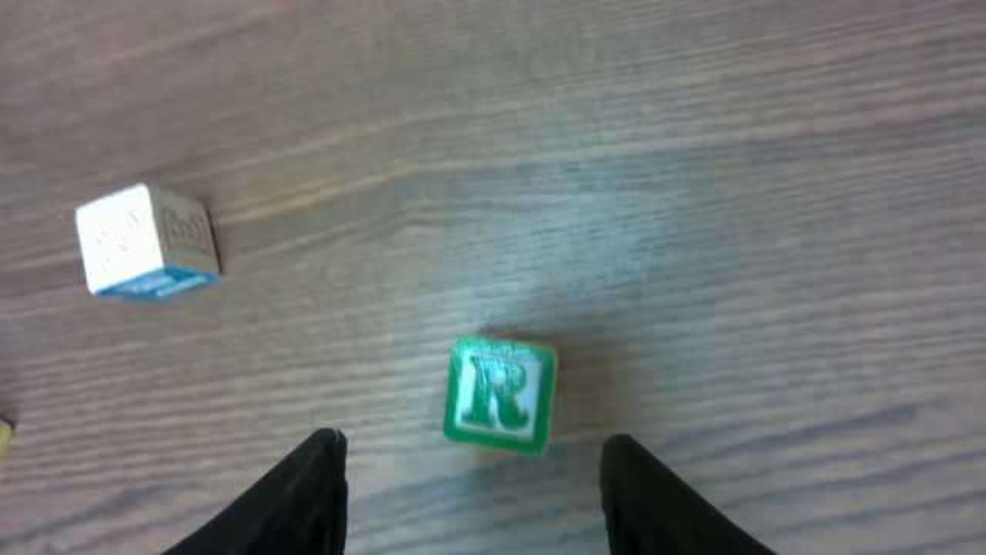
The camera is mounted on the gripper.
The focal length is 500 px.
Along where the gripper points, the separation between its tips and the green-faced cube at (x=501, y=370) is 2 inches.
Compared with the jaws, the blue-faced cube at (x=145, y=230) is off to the left.
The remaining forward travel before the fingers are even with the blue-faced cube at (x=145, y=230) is 3 inches.
